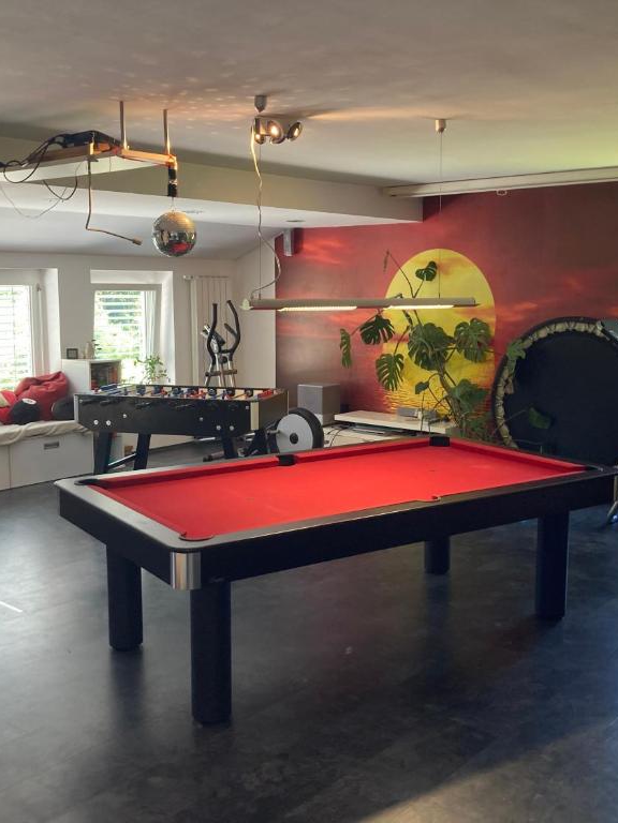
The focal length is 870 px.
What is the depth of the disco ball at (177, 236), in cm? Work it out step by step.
Endpoints: (174, 210), (174, 257)
Physical span ≈ 23.6 cm
Apparent span = 257 - 210 = 47 px
Distance from the camera = focal length × physical span / apparent span = 870 × 23.6 / 47 = 436.9 cm
